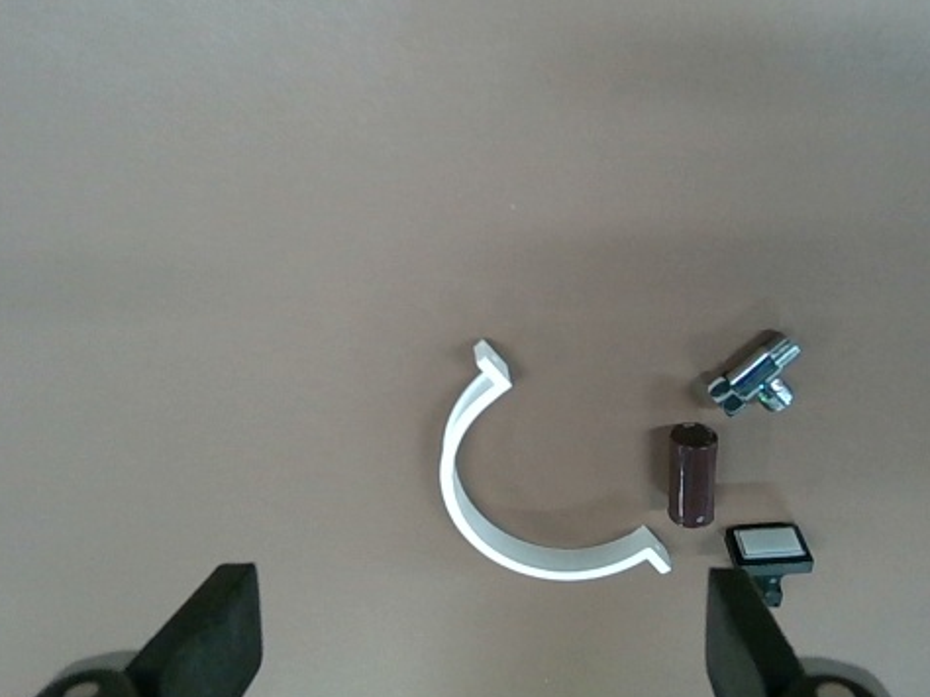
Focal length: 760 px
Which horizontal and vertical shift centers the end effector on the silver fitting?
right by 0.143 meters, up by 0.001 meters

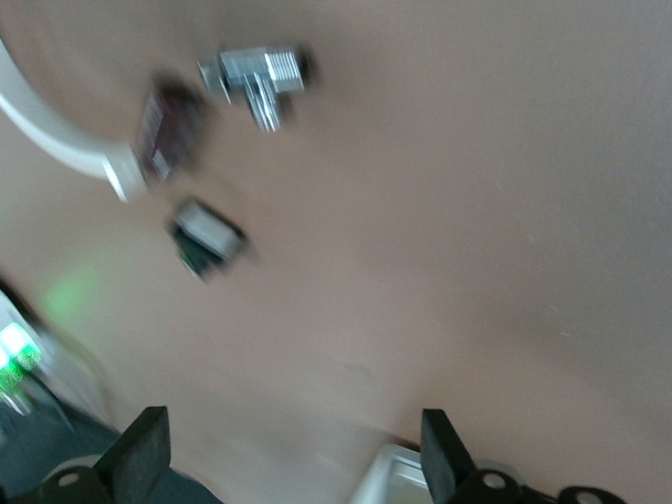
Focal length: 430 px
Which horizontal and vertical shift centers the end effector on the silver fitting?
left by 0.023 meters, up by 0.161 meters

